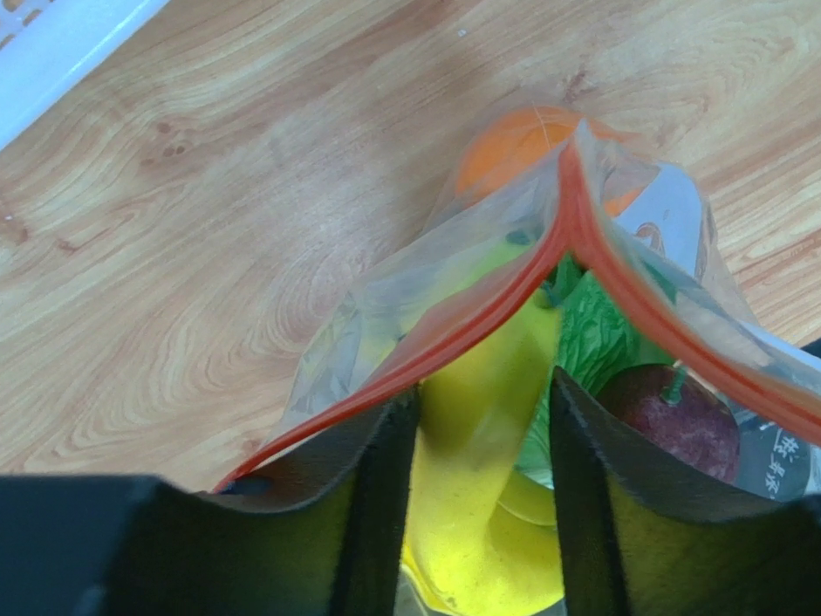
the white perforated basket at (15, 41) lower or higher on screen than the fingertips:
higher
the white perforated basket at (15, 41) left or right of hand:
left
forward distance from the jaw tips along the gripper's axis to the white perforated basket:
2.9 inches
